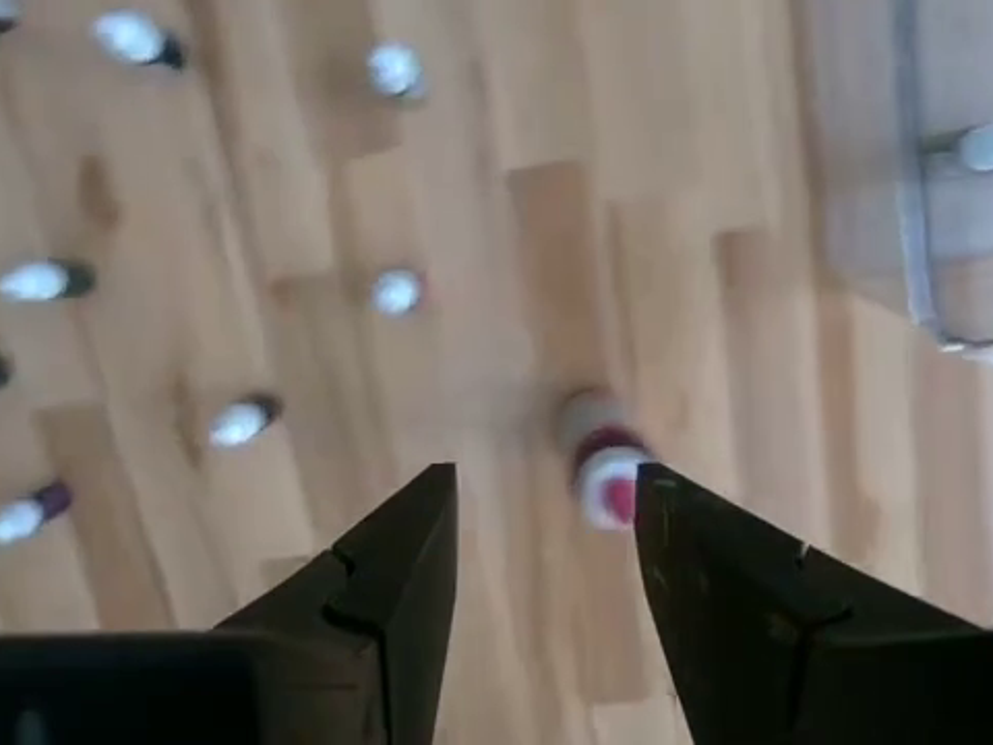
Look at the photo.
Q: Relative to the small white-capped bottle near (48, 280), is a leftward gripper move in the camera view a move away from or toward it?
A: Toward
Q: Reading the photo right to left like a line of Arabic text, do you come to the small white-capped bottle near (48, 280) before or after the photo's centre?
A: After
